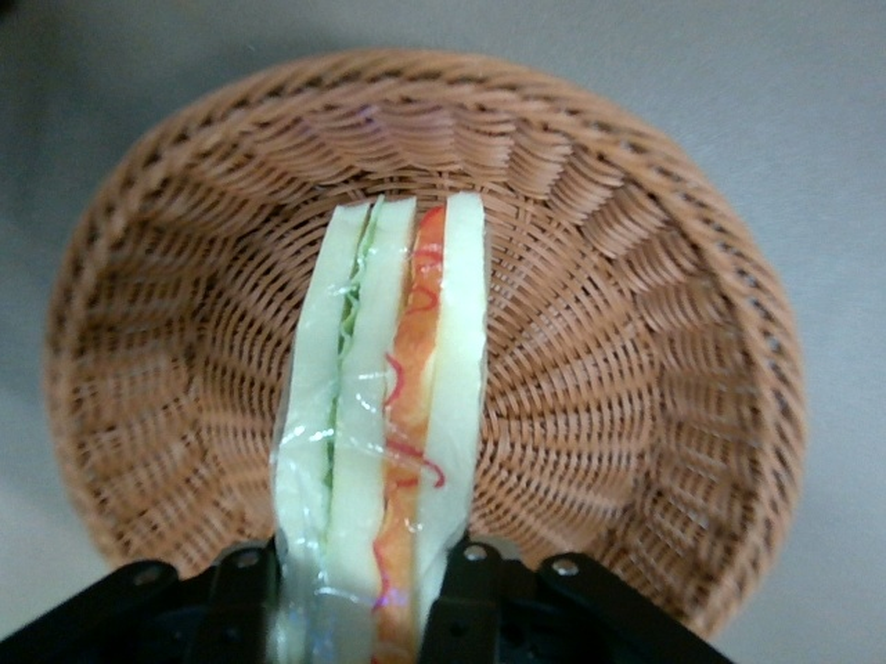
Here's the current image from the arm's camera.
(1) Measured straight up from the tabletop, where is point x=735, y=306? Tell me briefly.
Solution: Its height is 5.7 cm.
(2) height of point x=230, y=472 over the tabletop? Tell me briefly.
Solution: It's 1.6 cm up.
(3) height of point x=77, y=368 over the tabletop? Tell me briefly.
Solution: It's 5.3 cm up.
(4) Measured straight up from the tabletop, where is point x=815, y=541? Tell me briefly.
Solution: Its height is 0.0 cm.
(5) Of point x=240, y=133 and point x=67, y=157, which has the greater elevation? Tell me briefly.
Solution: It's point x=240, y=133.
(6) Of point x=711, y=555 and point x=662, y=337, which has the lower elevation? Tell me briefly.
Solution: It's point x=662, y=337.
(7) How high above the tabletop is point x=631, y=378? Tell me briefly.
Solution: It's 1.7 cm up.
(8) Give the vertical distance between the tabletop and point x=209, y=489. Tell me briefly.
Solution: It's 1.9 cm up.
